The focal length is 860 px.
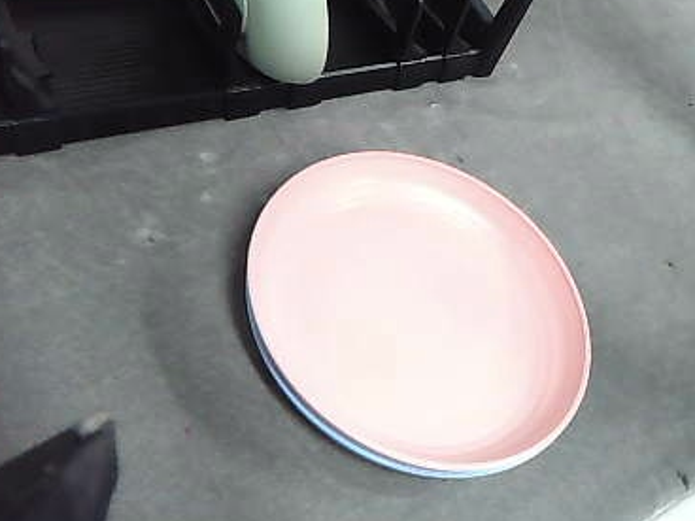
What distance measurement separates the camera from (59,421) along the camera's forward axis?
0.41 m

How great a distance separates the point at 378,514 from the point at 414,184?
20.3 centimetres

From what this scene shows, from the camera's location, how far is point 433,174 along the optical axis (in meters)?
0.53

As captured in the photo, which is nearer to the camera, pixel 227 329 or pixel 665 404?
pixel 227 329

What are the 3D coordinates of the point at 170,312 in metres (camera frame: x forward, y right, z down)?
(0.459, -0.091, 0.027)

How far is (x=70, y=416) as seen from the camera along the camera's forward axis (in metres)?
0.41

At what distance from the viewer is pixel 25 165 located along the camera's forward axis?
48.3 centimetres

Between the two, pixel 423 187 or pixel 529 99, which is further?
pixel 529 99

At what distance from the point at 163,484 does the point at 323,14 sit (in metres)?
0.24

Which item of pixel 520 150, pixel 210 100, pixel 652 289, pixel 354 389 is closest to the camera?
pixel 354 389

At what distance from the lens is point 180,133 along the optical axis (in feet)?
1.73

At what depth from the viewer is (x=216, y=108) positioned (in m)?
0.53

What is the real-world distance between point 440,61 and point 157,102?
0.679 ft

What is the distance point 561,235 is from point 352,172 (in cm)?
16.0

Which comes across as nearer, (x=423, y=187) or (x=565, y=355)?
(x=565, y=355)

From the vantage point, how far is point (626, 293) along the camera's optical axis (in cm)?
55.9

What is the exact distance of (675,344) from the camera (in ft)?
1.79

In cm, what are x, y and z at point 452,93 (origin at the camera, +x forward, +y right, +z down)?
(62.0, 7.6, -12.3)

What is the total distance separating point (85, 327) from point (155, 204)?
0.281 ft

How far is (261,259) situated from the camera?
0.46 meters

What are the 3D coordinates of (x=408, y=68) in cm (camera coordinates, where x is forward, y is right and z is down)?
(59.4, 4.3, -13.4)

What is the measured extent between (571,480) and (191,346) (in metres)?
0.22

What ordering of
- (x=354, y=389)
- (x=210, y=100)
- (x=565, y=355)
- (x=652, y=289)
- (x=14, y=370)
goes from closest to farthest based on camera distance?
(x=14, y=370) < (x=354, y=389) < (x=565, y=355) < (x=210, y=100) < (x=652, y=289)
